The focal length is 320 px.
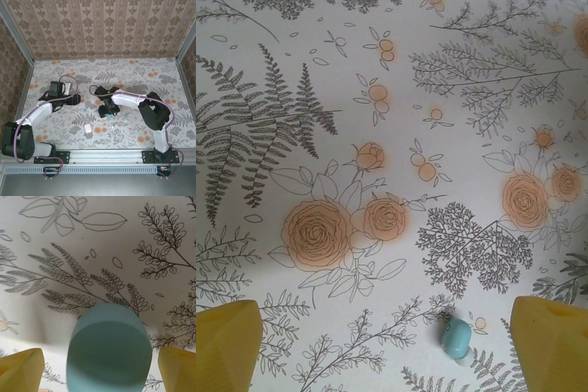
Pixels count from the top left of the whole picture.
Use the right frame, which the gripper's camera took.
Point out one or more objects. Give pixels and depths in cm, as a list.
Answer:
- teal earbud (456, 337): 18.3 cm

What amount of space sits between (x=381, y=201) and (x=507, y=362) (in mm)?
131

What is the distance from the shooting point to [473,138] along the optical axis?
0.23 m

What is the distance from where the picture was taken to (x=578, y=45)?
0.914 ft

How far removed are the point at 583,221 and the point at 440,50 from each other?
0.17 m

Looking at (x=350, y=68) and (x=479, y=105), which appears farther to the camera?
(x=479, y=105)

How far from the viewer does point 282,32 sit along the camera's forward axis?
0.20m

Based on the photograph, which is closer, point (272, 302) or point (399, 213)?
point (272, 302)

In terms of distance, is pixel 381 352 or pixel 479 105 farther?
pixel 479 105

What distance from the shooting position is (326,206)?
0.610 ft

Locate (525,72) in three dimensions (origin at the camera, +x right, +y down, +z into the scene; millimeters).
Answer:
(105, -98, 254)

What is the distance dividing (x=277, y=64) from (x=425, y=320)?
18.0cm

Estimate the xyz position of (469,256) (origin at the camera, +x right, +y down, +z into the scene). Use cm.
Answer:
(5.0, 4.0, 20.9)

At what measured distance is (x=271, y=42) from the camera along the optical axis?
0.19 meters

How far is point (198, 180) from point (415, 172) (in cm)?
12.7

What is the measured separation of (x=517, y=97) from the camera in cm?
24.6

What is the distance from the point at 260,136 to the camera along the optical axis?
182 mm

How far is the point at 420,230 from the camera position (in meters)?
0.20
